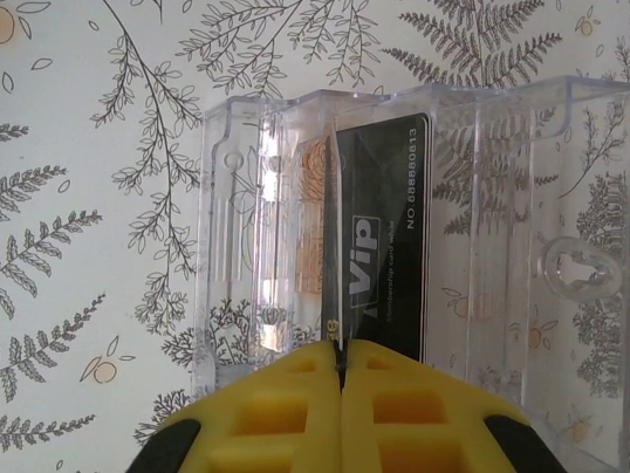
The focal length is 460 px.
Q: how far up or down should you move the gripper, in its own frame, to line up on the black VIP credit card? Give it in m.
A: up: 0.026 m
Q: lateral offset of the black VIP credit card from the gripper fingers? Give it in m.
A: right: 0.013 m
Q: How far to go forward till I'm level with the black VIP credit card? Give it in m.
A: 0.051 m
